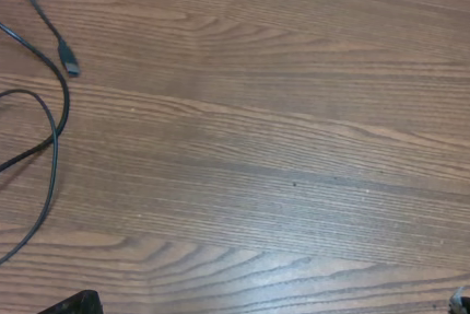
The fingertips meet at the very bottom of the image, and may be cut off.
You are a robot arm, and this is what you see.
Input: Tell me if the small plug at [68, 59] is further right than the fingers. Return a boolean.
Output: False
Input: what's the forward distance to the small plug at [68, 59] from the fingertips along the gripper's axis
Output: 34 cm.
